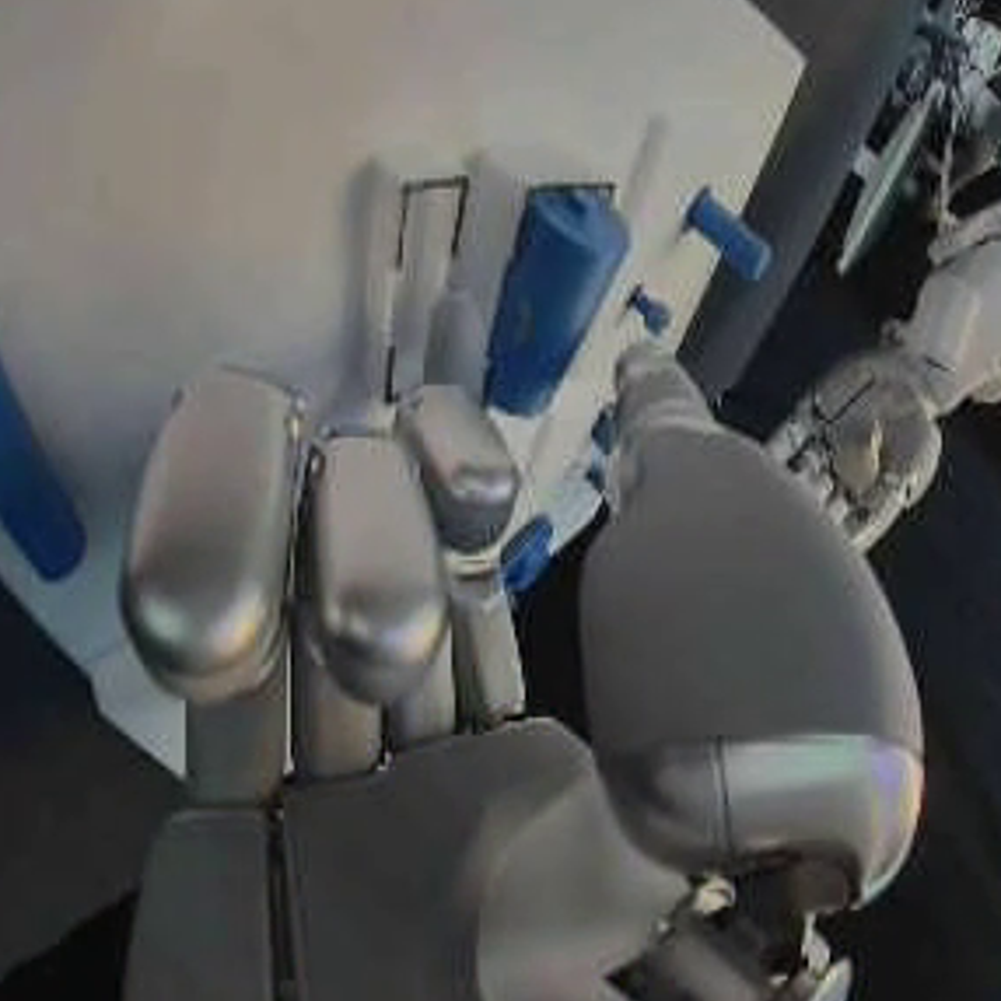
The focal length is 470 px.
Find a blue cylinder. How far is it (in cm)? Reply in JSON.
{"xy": [551, 299], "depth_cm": 13.1}
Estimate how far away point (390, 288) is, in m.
0.114
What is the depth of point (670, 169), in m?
0.189
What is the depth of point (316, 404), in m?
0.129
